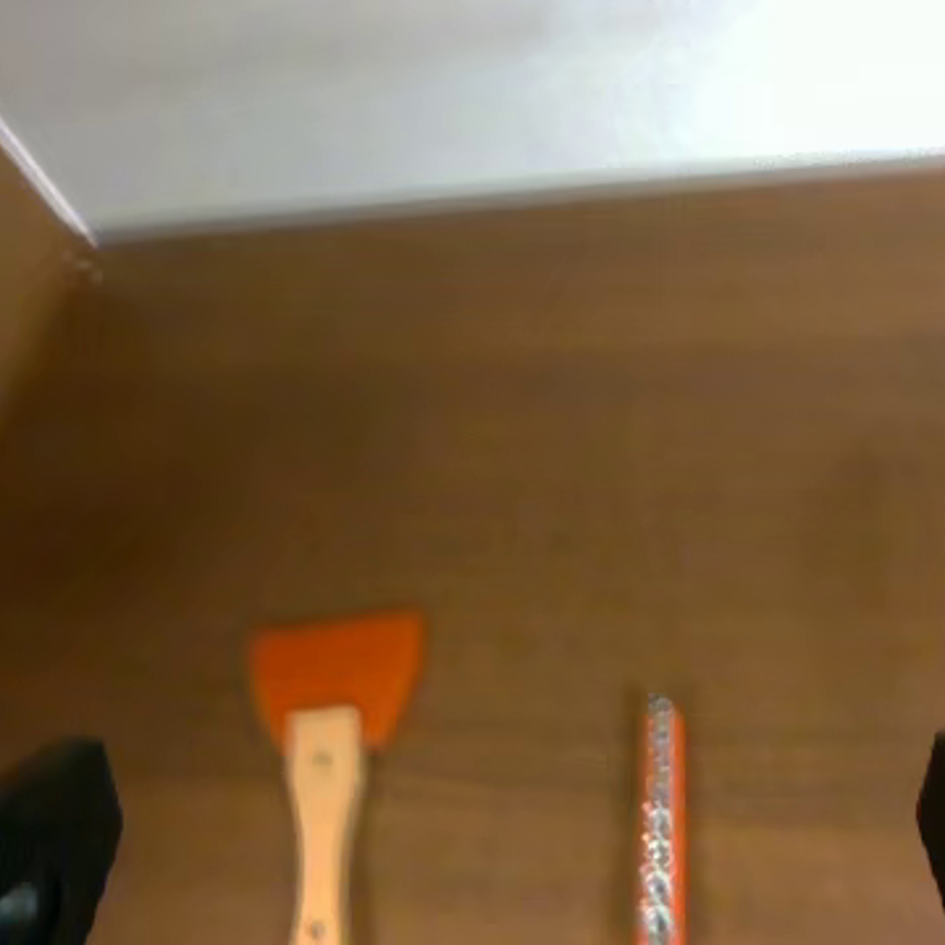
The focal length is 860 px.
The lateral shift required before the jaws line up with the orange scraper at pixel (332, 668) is ten centimetres to the left.
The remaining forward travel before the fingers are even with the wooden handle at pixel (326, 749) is twenty-five centimetres.
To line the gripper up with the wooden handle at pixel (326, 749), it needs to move ten centimetres to the left.
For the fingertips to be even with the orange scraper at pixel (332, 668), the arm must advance twenty-nine centimetres.
